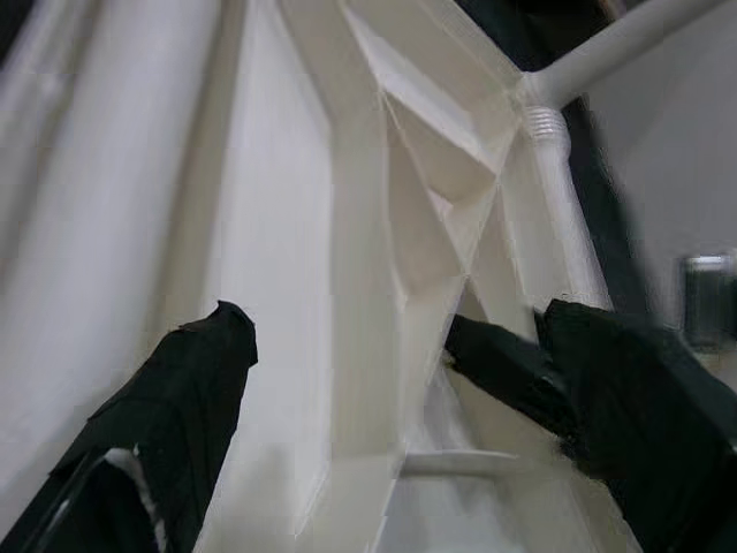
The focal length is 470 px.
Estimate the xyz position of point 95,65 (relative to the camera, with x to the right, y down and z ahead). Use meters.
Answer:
(-0.087, -0.065, 0.140)

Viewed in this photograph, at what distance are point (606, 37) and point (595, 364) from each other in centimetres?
41.7

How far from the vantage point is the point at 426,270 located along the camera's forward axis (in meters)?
0.234

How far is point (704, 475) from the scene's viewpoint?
0.060 m

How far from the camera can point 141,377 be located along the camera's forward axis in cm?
6.7

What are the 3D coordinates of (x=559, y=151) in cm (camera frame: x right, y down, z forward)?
(14.5, -10.2, 37.4)

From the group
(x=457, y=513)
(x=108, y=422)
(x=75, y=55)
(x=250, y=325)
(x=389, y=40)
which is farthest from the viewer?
(x=389, y=40)

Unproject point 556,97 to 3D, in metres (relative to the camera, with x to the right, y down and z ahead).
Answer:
(0.159, -0.161, 0.413)

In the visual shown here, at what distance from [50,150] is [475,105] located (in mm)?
311

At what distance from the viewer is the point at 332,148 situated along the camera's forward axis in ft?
0.741

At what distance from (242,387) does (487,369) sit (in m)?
0.151

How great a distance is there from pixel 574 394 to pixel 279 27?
219 mm

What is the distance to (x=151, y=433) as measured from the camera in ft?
0.197

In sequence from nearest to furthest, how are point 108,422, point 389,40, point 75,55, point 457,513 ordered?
point 108,422
point 75,55
point 457,513
point 389,40

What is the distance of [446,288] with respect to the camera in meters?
0.230

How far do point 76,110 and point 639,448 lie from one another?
0.159 m

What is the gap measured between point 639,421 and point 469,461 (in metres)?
0.144

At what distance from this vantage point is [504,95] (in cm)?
37.2

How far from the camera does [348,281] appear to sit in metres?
0.191

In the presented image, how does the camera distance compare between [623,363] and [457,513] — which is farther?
[457,513]

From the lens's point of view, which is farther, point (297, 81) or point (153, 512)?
point (297, 81)

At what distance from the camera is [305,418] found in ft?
0.502

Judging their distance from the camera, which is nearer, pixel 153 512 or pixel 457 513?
pixel 153 512
